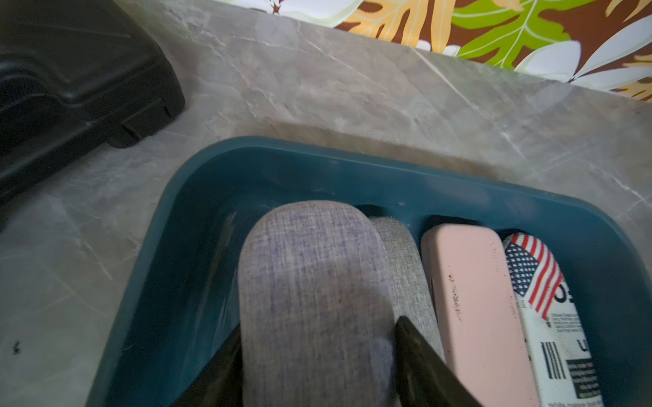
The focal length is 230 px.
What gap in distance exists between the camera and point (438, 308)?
0.181m

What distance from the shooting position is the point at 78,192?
0.181 m

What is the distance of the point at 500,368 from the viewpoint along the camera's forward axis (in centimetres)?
16.9

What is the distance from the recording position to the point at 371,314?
76 mm

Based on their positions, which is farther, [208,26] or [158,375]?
[208,26]

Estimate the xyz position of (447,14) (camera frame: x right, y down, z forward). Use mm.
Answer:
(168, -237, 309)

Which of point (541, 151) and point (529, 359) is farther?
point (541, 151)

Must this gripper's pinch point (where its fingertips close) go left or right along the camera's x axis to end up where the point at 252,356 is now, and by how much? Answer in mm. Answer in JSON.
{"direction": "left", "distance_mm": 21}

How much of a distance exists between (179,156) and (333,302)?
0.199 metres

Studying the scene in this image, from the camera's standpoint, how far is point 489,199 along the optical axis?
185 millimetres

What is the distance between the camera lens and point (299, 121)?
0.243 meters

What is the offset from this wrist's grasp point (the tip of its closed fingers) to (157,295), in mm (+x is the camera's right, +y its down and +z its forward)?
(-88, -4, 24)

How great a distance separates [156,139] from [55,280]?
12.1cm

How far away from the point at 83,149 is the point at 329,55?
0.829ft

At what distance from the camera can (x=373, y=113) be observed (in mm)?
267

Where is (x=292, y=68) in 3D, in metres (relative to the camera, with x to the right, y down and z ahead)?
(-0.036, -0.144, 0.264)

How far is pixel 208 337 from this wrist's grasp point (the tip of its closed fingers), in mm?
114

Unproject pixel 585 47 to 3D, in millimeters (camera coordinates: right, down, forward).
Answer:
(395, -217, 343)

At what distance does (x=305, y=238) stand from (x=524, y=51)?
1.564 ft

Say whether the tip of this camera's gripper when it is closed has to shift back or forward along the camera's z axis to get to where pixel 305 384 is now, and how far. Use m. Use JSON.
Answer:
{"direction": "back", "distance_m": 0.029}

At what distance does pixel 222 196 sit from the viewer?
0.558 ft

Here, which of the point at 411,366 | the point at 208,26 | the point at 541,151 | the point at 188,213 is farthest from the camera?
the point at 541,151

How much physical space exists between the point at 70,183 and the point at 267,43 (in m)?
0.227

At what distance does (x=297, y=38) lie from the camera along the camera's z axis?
0.280 metres

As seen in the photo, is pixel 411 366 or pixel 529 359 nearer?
pixel 411 366

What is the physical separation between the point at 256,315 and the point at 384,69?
31.1 cm

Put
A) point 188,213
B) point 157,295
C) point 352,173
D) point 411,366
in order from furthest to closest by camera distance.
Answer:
point 352,173 > point 188,213 > point 157,295 > point 411,366
